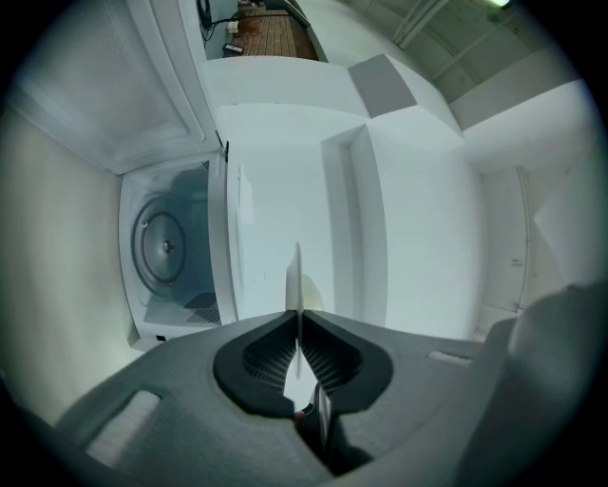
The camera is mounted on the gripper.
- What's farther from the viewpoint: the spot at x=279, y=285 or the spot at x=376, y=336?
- the spot at x=279, y=285
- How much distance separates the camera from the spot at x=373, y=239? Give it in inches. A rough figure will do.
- 22 in
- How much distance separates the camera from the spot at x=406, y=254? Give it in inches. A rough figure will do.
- 20 in
